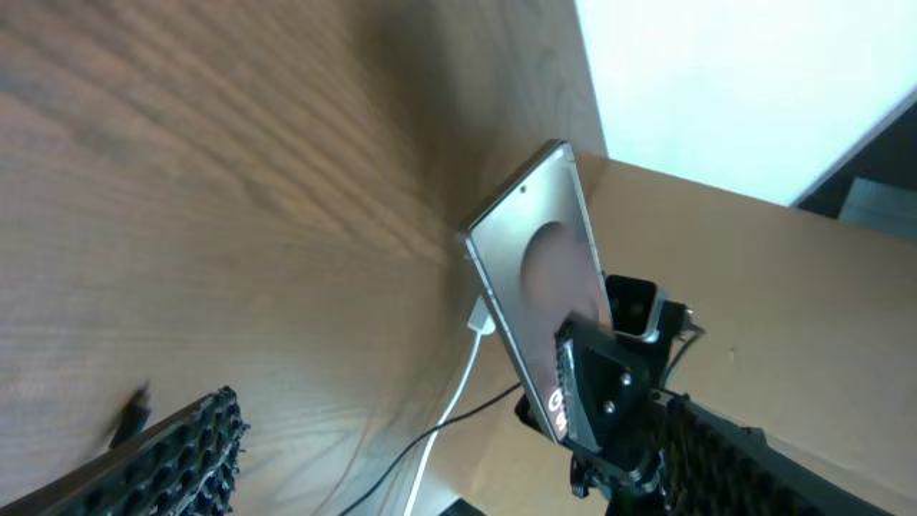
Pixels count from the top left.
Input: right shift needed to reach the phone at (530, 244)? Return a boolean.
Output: true
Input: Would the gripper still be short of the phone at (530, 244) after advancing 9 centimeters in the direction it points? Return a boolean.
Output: true
